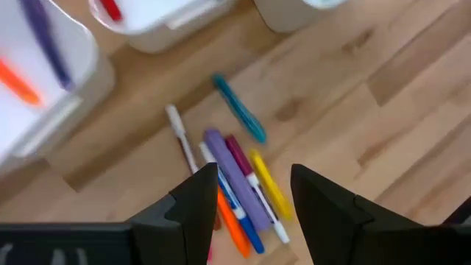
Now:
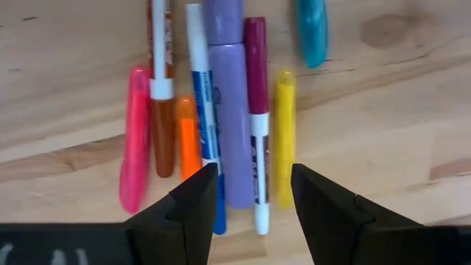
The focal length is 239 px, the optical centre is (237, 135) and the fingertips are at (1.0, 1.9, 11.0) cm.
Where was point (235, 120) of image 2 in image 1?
[240, 183]
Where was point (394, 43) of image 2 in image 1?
[294, 115]
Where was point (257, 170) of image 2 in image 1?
[263, 203]
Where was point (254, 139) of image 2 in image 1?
[253, 188]
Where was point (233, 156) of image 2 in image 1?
[248, 202]
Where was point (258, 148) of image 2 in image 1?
[258, 192]
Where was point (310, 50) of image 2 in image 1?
[258, 136]
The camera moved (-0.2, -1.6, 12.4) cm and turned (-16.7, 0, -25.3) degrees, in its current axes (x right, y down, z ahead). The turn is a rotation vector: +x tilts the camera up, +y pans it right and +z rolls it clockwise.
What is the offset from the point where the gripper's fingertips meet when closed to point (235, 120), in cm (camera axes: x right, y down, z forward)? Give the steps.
Same point in image 1: (240, 183)
Lens distortion: small
With the camera's turn undone = (240, 183) rotated by (16.7, 0, 25.3) degrees = (235, 112)
Disparity in y = 112 - 120 = -8 px, too small to triangulate
Depth by eye ≈ 12.5 cm
Right of the camera = (x - centre x) · depth / focal length = (235 - 237) · 12.5 / 239 = -0.1 cm
Down from the camera = (y - centre y) · depth / focal length = (120 - 135) · 12.5 / 239 = -0.8 cm
From the fingertips = (right, down, depth) - fingertips = (-0.1, -0.8, 12.5) - (1.0, 1.9, 11.0) = (-1.1, -2.7, 1.5) cm
Between the fingers? no
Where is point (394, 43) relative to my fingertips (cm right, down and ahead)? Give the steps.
Same point in image 1: (294, 115)
Lens distortion: small
With the camera's turn undone = (294, 115) rotated by (16.7, 0, 25.3) degrees = (316, 72)
Disparity in x = 316 - 394 = -78 px
Pixels from centre = 316 - 237 = 79 px
Depth = (focal length · move right - pixels from centre · move ahead) / disparity = (239 · (-0.2) - 79 · 12.4) / (-78) = (-47.8 - 979.6) / (-78) = -1027.4 / (-78) = 13.2 cm
Right of the camera = (x - centre x) · depth / focal length = (394 - 237) · 13.2 / 239 = 8.7 cm
Down from the camera = (y - centre y) · depth / focal length = (43 - 135) · 13.2 / 239 = -5.1 cm
From the fingertips = (right, down, depth) - fingertips = (8.7, -5.1, 13.2) - (1.0, 1.9, 11.0) = (7.7, -7.0, 2.2) cm
Between the fingers? no
